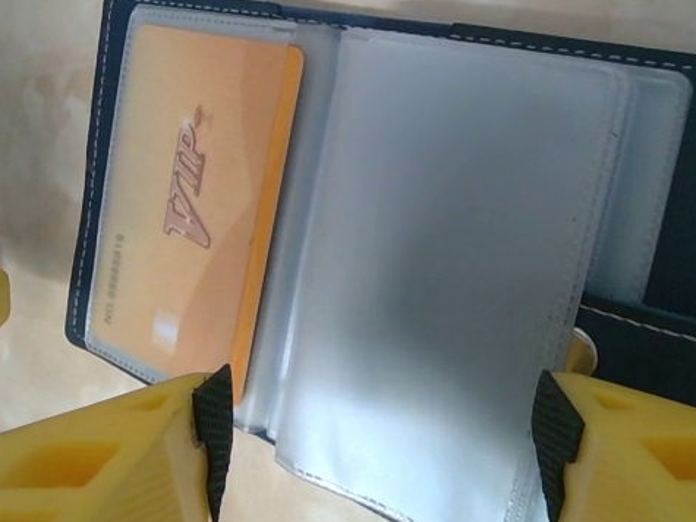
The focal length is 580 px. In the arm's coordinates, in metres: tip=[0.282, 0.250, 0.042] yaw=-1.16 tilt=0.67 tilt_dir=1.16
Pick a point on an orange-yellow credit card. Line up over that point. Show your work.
Orange-yellow credit card: at (188, 207)
Going straight down, the gripper lands at: (433, 366)
Offset right in the image: about -0.064 m
Offset up in the image: about 0.031 m
Image right, in the arm's axes = (cos(yaw), sin(yaw)) = (cos(-1.16), sin(-1.16)) = (0.399, -0.917)
Image up, in the arm's axes = (-sin(yaw), cos(yaw)) = (0.917, 0.399)
Move = offset right * image right + offset up * image up = -0.064 * (0.399, -0.917) + 0.031 * (0.917, 0.399) = (0.003, 0.071) m
Goal = tip + move = (0.282, 0.250) + (0.003, 0.071) = (0.285, 0.321) m
Distance to move = sqrt(0.003^2 + 0.071^2) = 0.071 m
Already lined up (within 0.02 m)? 0.071 >= 0.02, so no
